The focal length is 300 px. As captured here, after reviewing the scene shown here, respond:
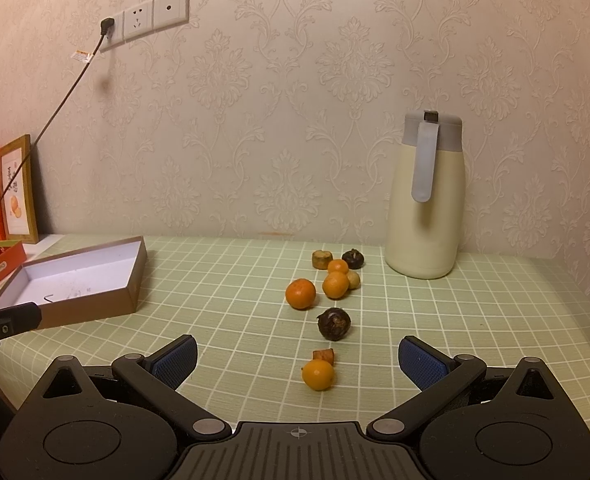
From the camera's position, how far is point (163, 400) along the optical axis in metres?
0.063

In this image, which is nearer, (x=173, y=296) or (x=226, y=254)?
(x=173, y=296)

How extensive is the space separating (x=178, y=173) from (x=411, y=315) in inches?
21.47

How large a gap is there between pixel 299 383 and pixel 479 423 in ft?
0.910

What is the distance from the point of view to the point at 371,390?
0.942 feet

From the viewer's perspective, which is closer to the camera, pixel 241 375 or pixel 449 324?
pixel 241 375

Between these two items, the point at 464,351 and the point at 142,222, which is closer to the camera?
the point at 464,351

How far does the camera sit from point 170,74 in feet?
1.804

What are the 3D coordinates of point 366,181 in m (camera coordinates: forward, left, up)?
(0.574, -0.136, 0.113)

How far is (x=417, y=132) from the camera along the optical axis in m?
0.409

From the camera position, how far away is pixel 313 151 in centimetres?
57.2

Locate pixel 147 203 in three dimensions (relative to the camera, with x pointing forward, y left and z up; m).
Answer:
(0.680, 0.354, 0.094)

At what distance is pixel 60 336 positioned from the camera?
13.92 inches

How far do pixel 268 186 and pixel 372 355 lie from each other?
0.397m

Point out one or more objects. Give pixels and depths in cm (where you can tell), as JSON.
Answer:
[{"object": "dark brown fruit", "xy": [334, 323], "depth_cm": 35.0}, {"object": "cream thermos jug", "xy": [424, 202]}, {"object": "green checked tablecloth", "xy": [225, 292], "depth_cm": 46.6}]

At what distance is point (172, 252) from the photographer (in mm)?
606

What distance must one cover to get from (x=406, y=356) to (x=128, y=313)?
426 mm

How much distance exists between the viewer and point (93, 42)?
1.727ft
